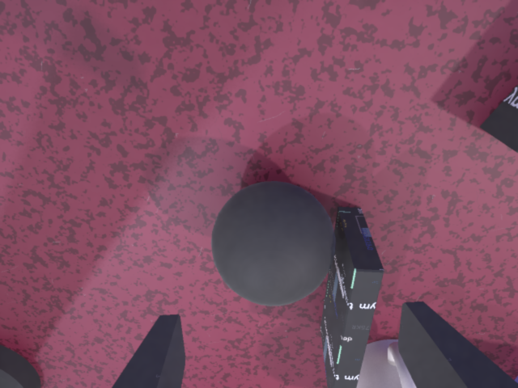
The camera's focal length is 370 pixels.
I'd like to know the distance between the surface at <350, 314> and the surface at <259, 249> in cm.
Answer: ~6.2 cm
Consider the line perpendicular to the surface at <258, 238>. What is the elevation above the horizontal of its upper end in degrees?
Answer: ~53°
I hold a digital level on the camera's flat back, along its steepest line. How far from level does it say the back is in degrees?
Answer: ~29°
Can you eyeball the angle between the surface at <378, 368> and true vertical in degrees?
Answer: ~1°
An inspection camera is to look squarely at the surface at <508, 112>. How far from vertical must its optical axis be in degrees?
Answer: ~90°
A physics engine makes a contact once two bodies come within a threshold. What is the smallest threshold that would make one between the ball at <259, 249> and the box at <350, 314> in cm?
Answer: ~0.6 cm
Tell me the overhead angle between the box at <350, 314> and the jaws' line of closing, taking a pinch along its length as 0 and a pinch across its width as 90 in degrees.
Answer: ~87°
